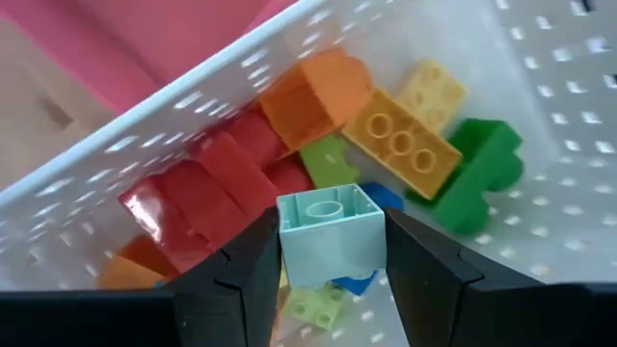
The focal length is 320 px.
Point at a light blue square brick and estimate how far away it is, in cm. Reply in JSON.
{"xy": [333, 225], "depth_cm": 9.2}
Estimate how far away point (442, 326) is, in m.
0.067
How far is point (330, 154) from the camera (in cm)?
16.2
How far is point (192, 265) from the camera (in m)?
0.162
